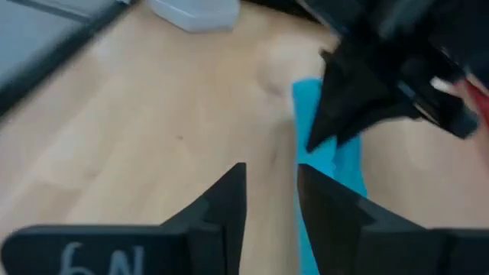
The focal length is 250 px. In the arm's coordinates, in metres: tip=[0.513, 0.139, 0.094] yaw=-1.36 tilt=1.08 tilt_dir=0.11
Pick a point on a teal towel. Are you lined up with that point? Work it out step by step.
Teal towel: at (331, 163)
Where the gripper would land, going straight down: (236, 248)
Gap right in the picture ≈ 0.080 m
Gap up in the picture ≈ 0.068 m
Picture right, in the arm's axes = (cos(yaw), sin(yaw)) = (cos(-1.36), sin(-1.36)) = (0.209, -0.978)
Picture up, in the arm's axes = (-sin(yaw), cos(yaw)) = (0.978, 0.209)
Move = gap right × picture right + gap up × picture up = 0.080 × (0.209, -0.978) + 0.068 × (0.978, 0.209) = (0.083, -0.064) m
Target = tip + move = (0.513, 0.139) + (0.083, -0.064) = (0.596, 0.075) m
Distance to move = √(0.083² + (-0.064)²) = 0.105 m
Lined up (within 0.02 m)? 0.105 ≥ 0.02, so no
